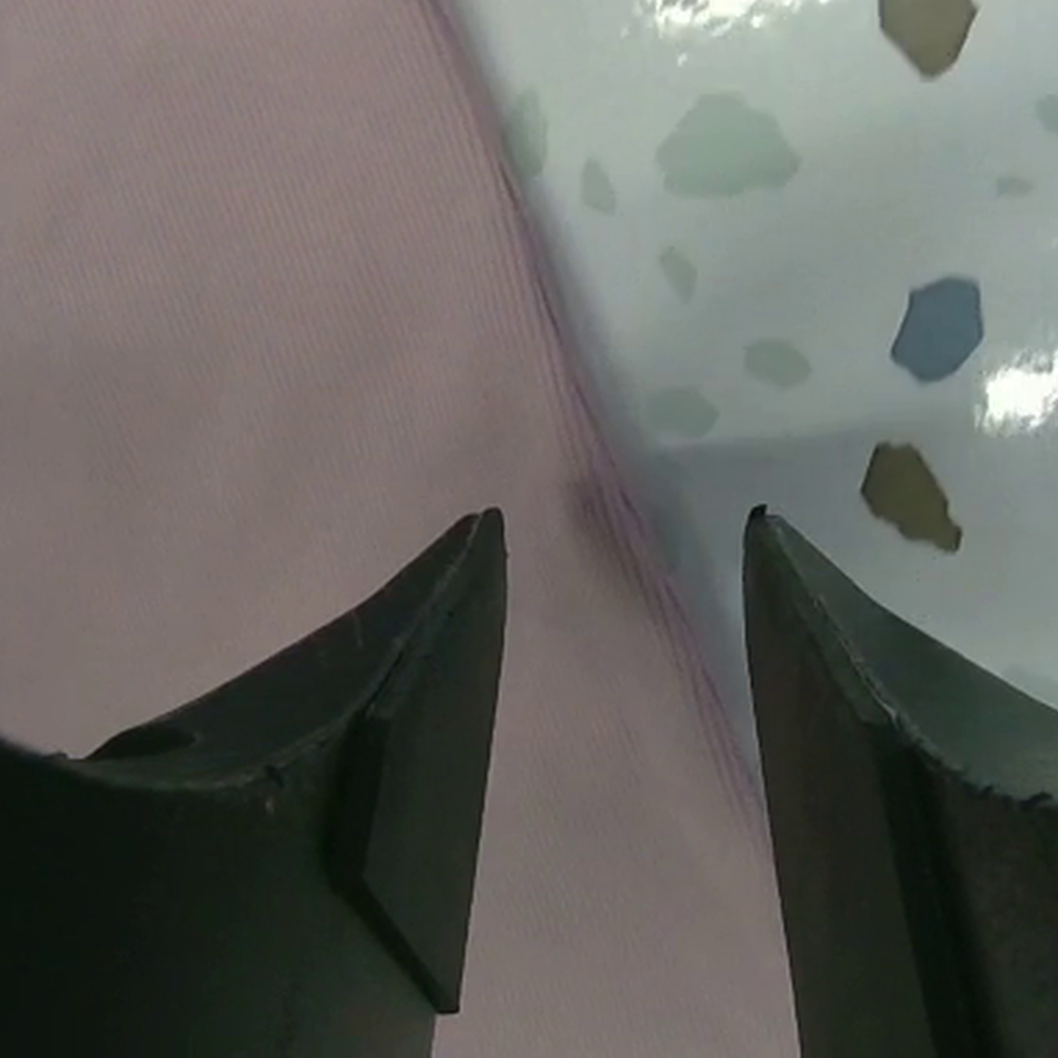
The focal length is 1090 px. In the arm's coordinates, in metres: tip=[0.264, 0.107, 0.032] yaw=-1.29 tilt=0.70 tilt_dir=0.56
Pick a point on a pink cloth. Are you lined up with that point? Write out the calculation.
Pink cloth: at (139, 325)
Going straight down, the gripper lands at: (658, 492)
Gap right in the picture ≈ -0.089 m
Gap up in the picture ≈ 0.025 m
Picture right, in the arm's axes = (cos(yaw), sin(yaw)) = (cos(-1.29), sin(-1.29)) = (0.277, -0.961)
Picture up, in the arm's axes = (-sin(yaw), cos(yaw)) = (0.961, 0.277)
Move = gap right × picture right + gap up × picture up = -0.089 × (0.277, -0.961) + 0.025 × (0.961, 0.277) = (-0.001, 0.092) m
Goal = tip + move = (0.264, 0.107) + (-0.001, 0.092) = (0.263, 0.199) m
Length of the move = √((-0.001)² + 0.092²) = 0.092 m
Lined up (within 0.02 m)? 0.092 ≥ 0.02, so no
